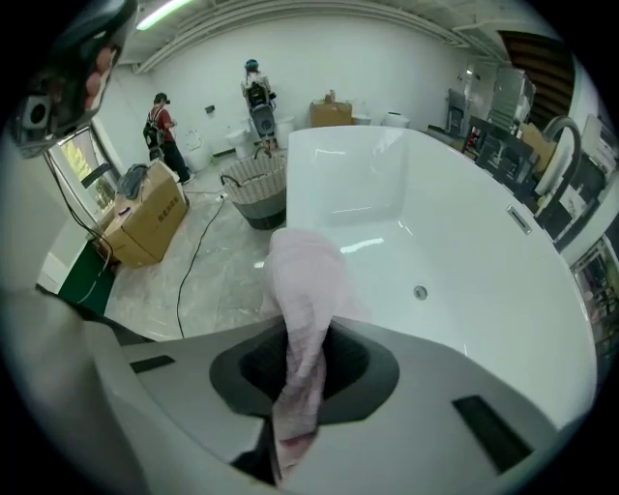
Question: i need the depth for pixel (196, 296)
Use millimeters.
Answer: 750 millimeters.

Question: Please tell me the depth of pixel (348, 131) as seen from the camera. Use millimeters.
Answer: 616 millimeters.

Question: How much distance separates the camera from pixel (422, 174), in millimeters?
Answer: 602 millimeters.

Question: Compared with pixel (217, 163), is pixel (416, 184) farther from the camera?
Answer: No.

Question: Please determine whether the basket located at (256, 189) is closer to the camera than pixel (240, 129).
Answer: Yes.

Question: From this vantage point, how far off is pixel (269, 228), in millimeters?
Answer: 1009 millimeters.

